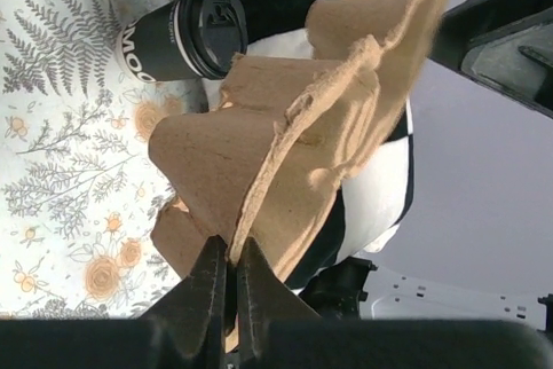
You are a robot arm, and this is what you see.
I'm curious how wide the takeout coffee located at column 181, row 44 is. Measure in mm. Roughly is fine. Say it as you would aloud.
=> Seventy millimetres.
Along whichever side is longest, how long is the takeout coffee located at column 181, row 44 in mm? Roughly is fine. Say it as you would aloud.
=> One hundred twenty-seven millimetres.
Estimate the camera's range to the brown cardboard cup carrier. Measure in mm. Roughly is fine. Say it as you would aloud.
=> One hundred thirty-two millimetres.
